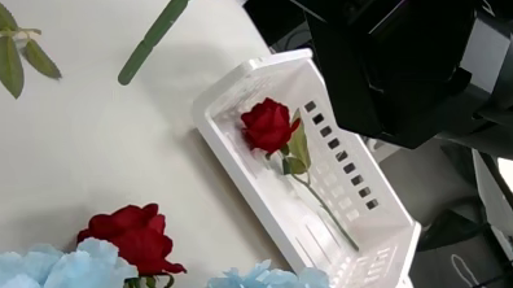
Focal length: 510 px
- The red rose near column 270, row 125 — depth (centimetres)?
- The red rose near column 270, row 125 sits about 73.7 cm away.
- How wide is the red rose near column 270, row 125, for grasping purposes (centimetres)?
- Looks like 7.7 cm.
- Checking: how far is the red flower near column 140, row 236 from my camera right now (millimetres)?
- Roughly 436 mm from the viewpoint.
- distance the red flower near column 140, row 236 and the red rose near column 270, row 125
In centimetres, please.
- Just about 35.0 cm.
